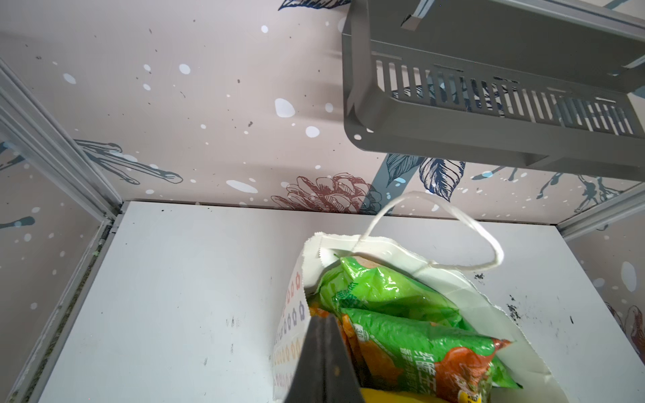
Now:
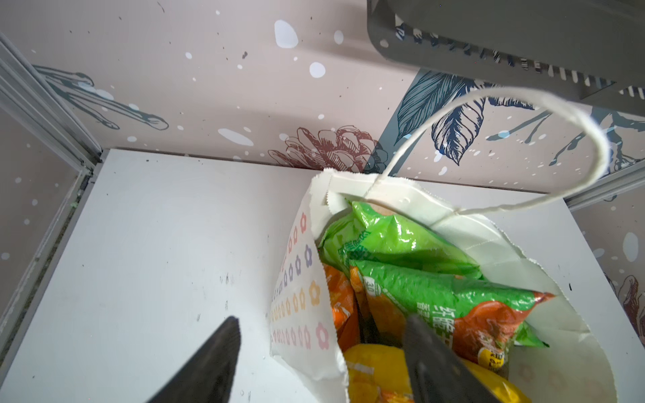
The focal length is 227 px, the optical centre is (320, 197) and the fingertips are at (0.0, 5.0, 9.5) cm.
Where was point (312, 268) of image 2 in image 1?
[305, 322]
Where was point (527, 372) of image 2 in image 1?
out of view
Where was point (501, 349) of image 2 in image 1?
[475, 391]
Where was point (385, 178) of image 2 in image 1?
[366, 237]
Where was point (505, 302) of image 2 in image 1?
[470, 348]
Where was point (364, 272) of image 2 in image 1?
[353, 319]
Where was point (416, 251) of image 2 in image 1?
[399, 299]
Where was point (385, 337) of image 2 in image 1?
[377, 380]
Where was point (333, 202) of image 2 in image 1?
[325, 256]
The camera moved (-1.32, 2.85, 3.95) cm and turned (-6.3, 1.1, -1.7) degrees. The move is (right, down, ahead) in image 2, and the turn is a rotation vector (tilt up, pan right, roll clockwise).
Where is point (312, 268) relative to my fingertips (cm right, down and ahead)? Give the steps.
In image 1: (305, 322)
Lens distortion: small, but non-square pixels can throw off triangulation
Depth by eye ≈ 15.1 cm
Right of the camera ≈ -0.5 cm
Down from the camera ≈ 4.5 cm
Offset = (right, down, depth) - fingertips = (-0.5, 4.5, 15.1) - (0.0, 5.0, 9.5) = (-0.5, -0.5, 5.6) cm
Between the fingers? no
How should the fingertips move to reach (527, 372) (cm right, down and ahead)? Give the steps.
In image 1: out of view, so can't triangulate
Depth by eye ≈ 19.8 cm
Right of the camera ≈ 18.1 cm
Down from the camera ≈ 14.4 cm
Offset = (right, down, depth) - fingertips = (18.1, 14.4, 19.8) - (0.0, 5.0, 9.5) = (18.1, 9.4, 10.3) cm
Between the fingers? no
